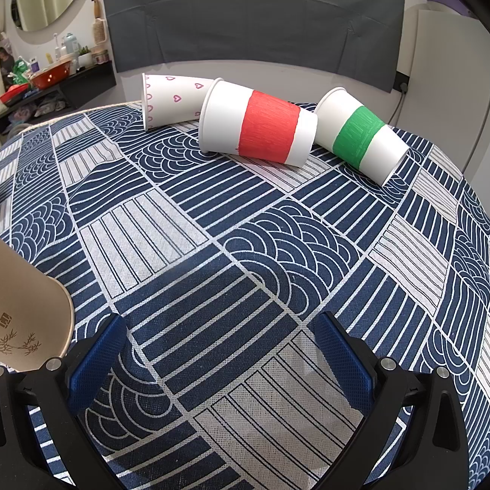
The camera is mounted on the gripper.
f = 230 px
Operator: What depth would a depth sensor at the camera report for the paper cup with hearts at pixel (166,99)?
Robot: about 8 inches
